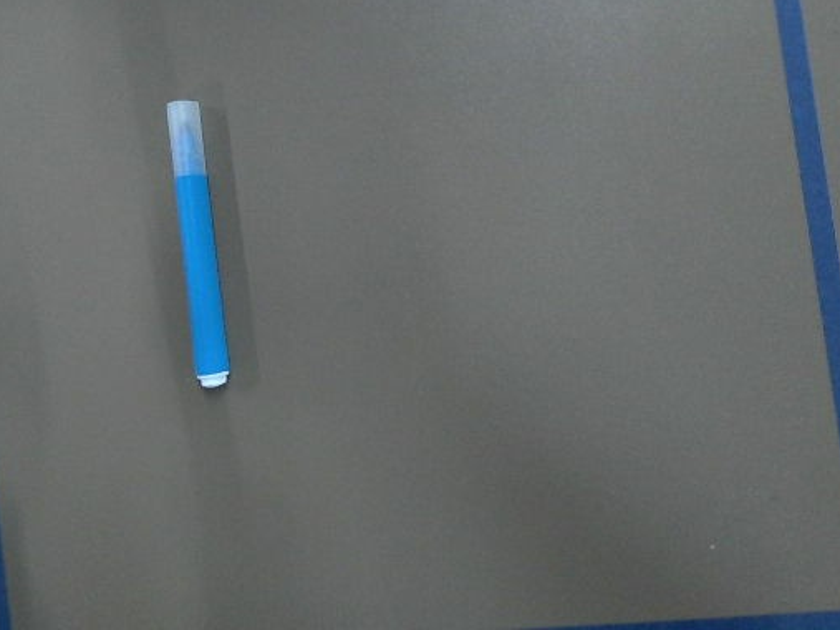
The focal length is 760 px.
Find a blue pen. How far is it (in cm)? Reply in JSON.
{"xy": [184, 115], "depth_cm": 35.9}
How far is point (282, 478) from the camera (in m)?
0.354
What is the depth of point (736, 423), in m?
0.322
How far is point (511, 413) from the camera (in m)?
0.338
